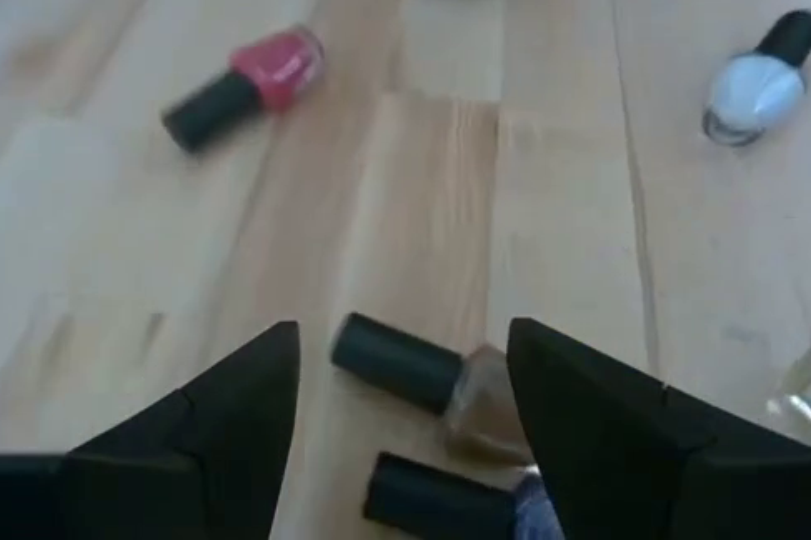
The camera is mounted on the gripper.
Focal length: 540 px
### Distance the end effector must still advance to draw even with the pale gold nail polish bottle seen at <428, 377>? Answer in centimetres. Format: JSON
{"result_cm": 2.1}

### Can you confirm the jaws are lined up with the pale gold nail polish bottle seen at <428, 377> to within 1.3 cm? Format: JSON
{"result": false}

